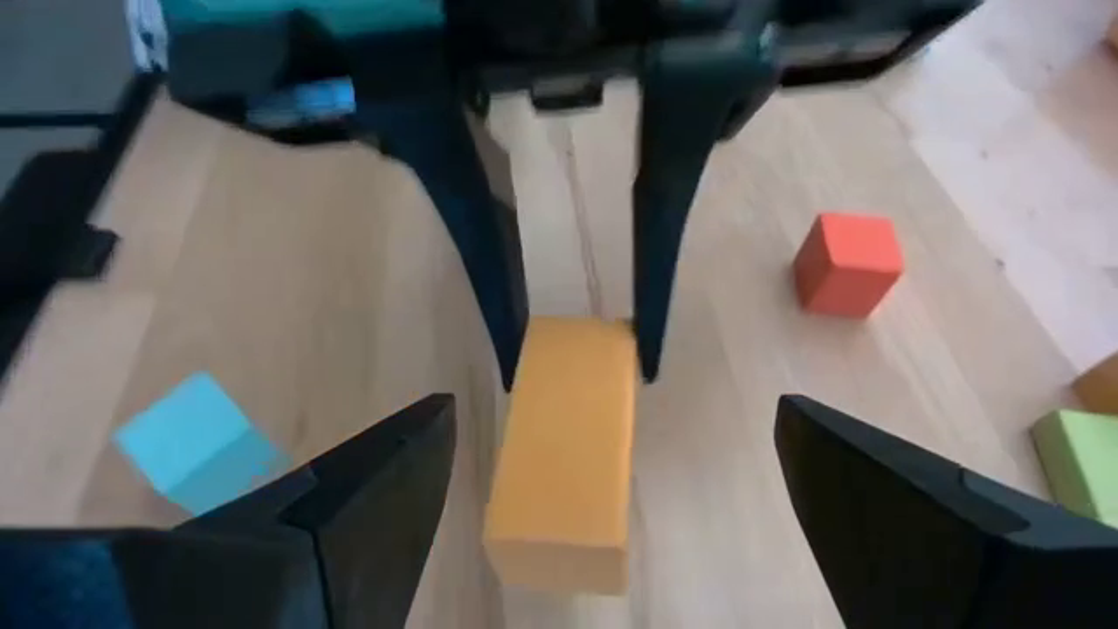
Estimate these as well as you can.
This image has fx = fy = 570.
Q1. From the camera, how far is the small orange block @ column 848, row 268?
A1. Approx. 22.0 cm

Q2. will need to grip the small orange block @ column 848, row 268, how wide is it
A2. Approx. 4.1 cm

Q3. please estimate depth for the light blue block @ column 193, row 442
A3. Approx. 17.1 cm

